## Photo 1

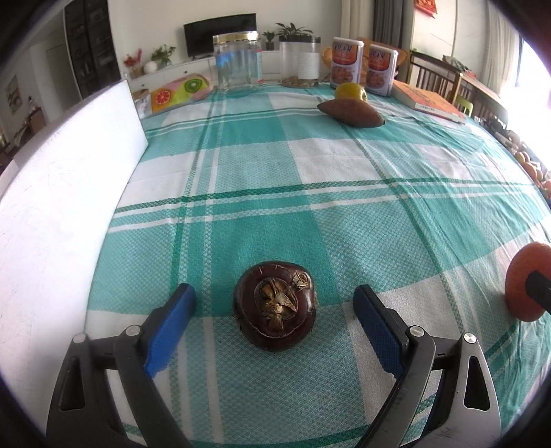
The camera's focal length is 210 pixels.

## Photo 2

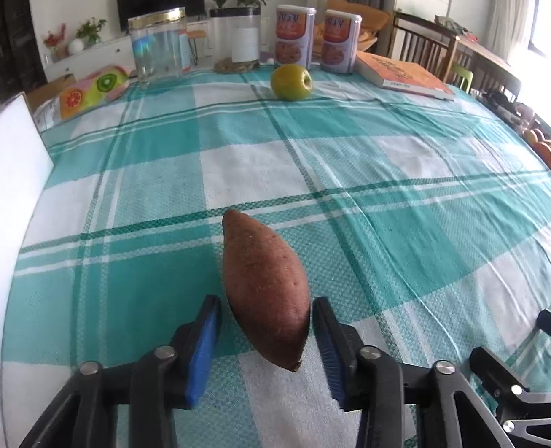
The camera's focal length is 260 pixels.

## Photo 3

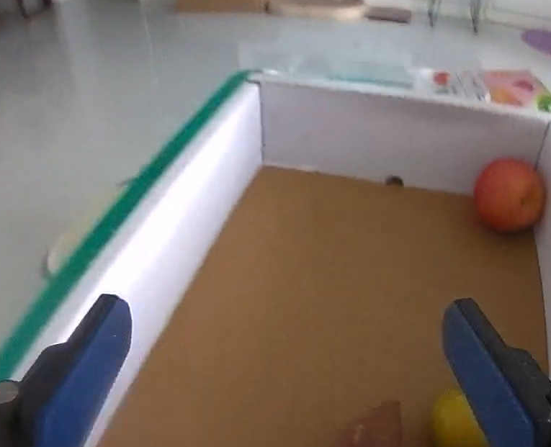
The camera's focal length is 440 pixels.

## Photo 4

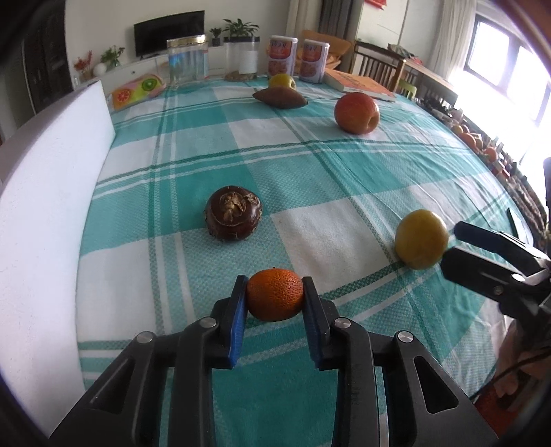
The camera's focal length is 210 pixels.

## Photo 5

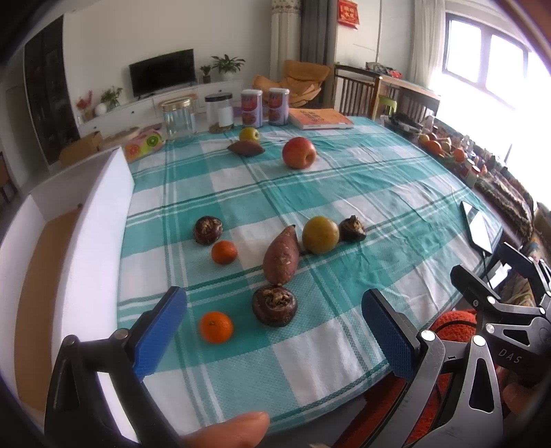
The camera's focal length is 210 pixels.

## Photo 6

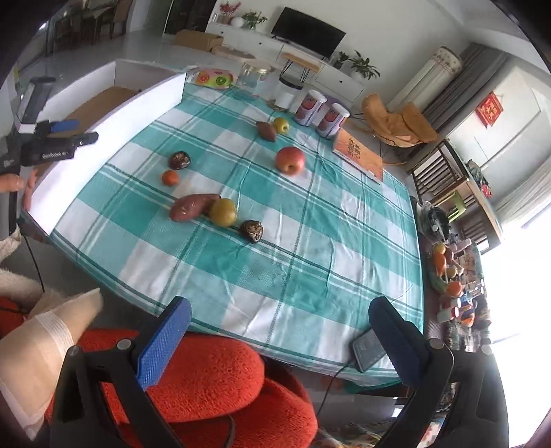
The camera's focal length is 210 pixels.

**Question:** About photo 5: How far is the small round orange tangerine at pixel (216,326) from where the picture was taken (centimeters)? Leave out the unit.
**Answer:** 18.6

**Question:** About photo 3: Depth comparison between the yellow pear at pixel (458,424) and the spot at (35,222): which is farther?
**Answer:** spot at (35,222)

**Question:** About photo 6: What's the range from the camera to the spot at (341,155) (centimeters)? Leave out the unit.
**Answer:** 61.5

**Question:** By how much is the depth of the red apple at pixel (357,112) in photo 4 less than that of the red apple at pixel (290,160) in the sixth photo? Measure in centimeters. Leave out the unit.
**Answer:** 20.1

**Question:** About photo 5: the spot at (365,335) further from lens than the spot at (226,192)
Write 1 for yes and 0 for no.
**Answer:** 0

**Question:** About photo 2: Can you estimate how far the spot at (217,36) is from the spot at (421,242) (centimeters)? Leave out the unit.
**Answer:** 40.1

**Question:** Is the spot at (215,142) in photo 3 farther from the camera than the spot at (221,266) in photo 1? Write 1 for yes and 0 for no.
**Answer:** 1

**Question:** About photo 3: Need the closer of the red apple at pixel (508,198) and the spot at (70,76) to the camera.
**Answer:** red apple at pixel (508,198)

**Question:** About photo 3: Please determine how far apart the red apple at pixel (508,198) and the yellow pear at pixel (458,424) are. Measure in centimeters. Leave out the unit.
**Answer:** 20.0

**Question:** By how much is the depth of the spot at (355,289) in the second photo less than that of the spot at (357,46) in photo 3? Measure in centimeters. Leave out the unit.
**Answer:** 192.7

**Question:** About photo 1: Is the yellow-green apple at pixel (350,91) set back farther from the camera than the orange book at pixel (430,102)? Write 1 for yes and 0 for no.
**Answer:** 0

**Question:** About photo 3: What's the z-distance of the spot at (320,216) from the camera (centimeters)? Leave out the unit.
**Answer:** 39.4

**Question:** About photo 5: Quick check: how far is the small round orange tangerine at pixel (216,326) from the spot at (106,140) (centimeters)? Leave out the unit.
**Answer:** 288.8

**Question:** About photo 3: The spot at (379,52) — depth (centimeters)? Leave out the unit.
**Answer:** 198.9

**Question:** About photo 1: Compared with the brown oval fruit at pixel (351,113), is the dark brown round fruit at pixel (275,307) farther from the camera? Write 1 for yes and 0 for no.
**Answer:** 0

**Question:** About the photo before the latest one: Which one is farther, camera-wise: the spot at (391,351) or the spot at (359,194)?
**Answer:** spot at (359,194)

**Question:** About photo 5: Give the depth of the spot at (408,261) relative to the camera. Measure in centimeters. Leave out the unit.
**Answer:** 26.8

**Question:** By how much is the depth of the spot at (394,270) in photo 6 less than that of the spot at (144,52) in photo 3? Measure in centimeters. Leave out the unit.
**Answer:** 171.9

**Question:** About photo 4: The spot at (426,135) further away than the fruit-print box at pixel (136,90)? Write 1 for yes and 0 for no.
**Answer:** 1

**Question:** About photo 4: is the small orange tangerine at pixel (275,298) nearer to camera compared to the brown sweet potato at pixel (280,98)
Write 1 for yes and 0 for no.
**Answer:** 1

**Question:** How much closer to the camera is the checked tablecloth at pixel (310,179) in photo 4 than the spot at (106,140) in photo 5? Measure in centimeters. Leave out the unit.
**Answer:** 167.2

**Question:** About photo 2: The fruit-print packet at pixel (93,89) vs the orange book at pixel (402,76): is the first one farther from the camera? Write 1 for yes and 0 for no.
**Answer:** 0

